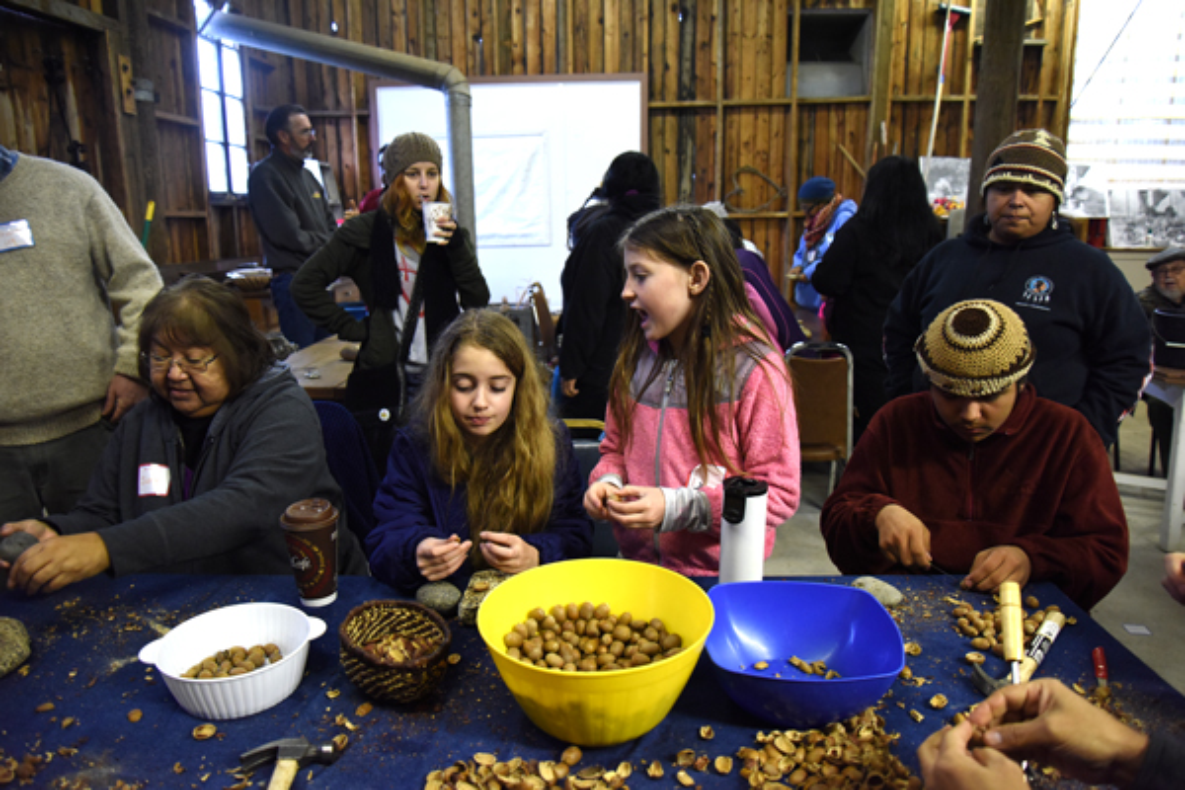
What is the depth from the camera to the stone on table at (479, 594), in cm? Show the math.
Edges: (497, 569), (459, 622)
Actual span across the line of sight: about 11.9 cm
Apparent span = sqrt((497 - 459)^2 + (622 - 569)^2) = 65 px
Focal length: about 740 px
Depth = focal length * actual span / apparent span = 740 * 11.9 / 65 = 135.5 cm
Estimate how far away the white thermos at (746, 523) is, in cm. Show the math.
Edges: (745, 477), (741, 581)
Actual span across the line of sight: about 17.6 cm
Apparent span = sqrt((745 - 741)^2 + (581 - 477)^2) = 104 px
Depth = focal length * actual span / apparent span = 740 * 17.6 / 104 = 125.2 cm
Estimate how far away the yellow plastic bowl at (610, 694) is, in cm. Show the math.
Edges: (476, 620), (714, 620)
Actual span across the line of sight: about 33.0 cm
Apparent span = 714 - 476 = 238 px
Depth = focal length * actual span / apparent span = 740 * 33.0 / 238 = 102.6 cm
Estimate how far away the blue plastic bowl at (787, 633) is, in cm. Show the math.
Edges: (704, 645), (904, 645)
Actual span across the line of sight: about 31.8 cm
Apparent span = 904 - 704 = 200 px
Depth = focal length * actual span / apparent span = 740 * 31.8 / 200 = 117.7 cm
